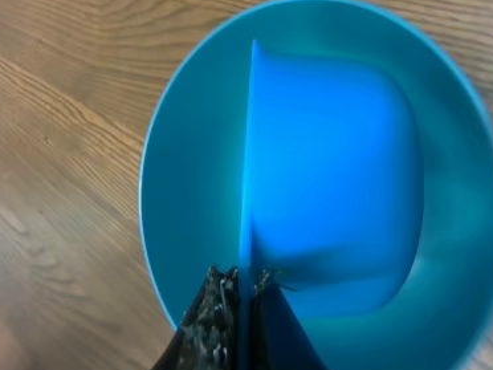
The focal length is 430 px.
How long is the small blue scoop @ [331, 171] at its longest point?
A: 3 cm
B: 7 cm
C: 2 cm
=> B
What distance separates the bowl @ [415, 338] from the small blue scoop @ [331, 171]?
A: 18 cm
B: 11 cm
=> B
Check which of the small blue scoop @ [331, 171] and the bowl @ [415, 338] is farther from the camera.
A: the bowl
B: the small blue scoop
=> A
